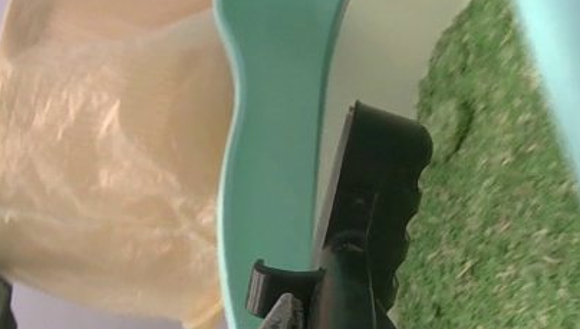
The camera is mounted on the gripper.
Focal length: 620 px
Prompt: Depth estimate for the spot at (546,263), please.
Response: The spot at (546,263) sits about 30.1cm away.

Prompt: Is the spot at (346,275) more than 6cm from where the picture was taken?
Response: Yes.

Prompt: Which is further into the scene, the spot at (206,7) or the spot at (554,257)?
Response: The spot at (206,7), it's more distant.

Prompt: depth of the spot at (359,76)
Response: Roughly 46.4cm.

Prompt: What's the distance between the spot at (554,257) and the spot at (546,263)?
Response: Somewhere around 0.6cm.

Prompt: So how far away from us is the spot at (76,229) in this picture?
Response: Around 43.7cm.

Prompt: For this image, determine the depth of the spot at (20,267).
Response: It's 47.7cm away.

